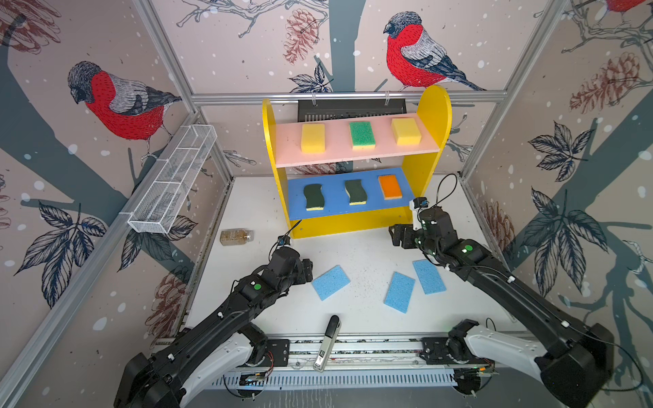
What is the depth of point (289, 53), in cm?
85.9
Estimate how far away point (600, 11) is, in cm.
61.5
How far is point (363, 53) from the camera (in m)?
0.866
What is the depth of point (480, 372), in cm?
70.8
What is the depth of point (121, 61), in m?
0.669
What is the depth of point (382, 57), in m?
0.871
